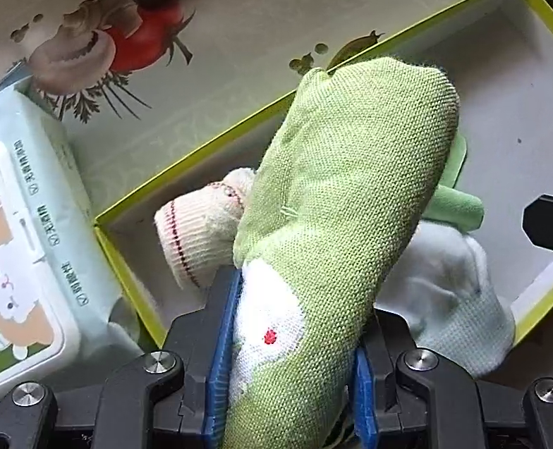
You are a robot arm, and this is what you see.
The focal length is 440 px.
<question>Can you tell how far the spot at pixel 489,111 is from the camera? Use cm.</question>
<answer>around 22.5 cm</answer>
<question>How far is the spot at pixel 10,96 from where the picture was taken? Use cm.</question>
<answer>around 15.8 cm</answer>
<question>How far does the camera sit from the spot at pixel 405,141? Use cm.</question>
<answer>around 9.1 cm</answer>
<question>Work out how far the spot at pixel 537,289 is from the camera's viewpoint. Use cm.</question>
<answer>around 20.0 cm</answer>
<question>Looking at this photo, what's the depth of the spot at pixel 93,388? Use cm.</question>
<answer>around 8.2 cm</answer>
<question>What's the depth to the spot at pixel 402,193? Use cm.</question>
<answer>around 9.0 cm</answer>
